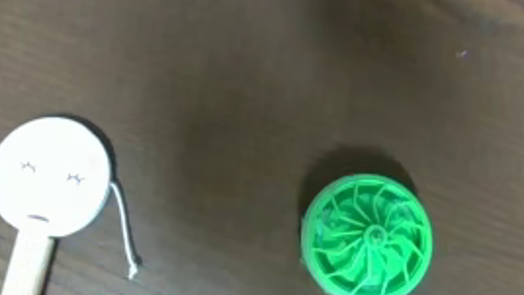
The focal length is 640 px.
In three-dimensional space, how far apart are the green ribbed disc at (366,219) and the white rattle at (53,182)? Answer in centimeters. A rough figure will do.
13 cm
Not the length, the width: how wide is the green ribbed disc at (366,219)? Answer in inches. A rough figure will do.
2 in
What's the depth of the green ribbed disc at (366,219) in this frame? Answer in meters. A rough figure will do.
0.25 m
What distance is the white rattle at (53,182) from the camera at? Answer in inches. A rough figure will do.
10 in
